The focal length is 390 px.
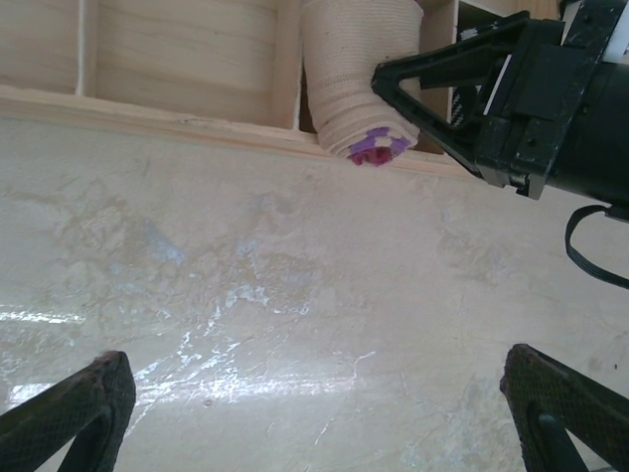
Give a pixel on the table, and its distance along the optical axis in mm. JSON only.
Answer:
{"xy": [246, 287], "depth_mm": 268}

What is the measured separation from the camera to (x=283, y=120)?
0.237 meters

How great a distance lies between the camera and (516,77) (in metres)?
0.159

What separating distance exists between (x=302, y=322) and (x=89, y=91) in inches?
7.71

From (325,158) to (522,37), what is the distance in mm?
148

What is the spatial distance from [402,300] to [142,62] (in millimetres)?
253

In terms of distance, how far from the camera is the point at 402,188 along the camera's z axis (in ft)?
1.026

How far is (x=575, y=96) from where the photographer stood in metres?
0.145

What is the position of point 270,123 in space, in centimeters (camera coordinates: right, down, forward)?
(-3.0, -7.6, 26.2)

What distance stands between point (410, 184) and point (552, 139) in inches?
6.64

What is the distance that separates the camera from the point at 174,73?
0.236 metres

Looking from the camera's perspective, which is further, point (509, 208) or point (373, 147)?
point (509, 208)

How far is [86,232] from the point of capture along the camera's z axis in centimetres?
22.7

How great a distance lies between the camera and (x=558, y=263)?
0.393m

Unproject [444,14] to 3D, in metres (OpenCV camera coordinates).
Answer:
(0.090, -0.152, 0.264)

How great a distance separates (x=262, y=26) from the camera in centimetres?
25.6

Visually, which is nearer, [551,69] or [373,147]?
[551,69]

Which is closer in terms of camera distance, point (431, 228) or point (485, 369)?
point (431, 228)
